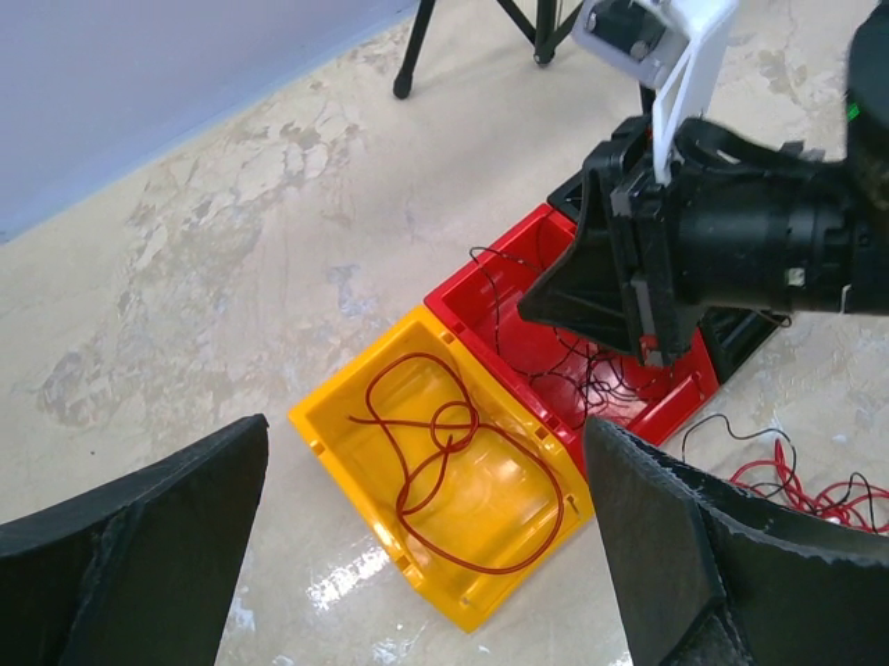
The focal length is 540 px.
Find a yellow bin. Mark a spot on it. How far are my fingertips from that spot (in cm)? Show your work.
Where the fingertips would meet: pixel (423, 426), depth ≈ 14.8 cm
Yellow bin: pixel (492, 512), depth ≈ 39.1 cm
Forward = object depth − fingertip depth = 39.1 − 14.8 = 24.3 cm
Right of the fingertips ≈ 3.6 cm
Down from the fingertips ≈ 10.2 cm
Distance = √(forward² + right² + down²) = √(24.3² + 3.6² + 10.2²) = 26.6 cm
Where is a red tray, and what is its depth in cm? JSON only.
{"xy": [542, 239], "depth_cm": 41.6}
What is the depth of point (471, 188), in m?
0.509
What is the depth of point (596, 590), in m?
0.369
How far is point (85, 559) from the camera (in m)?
0.073
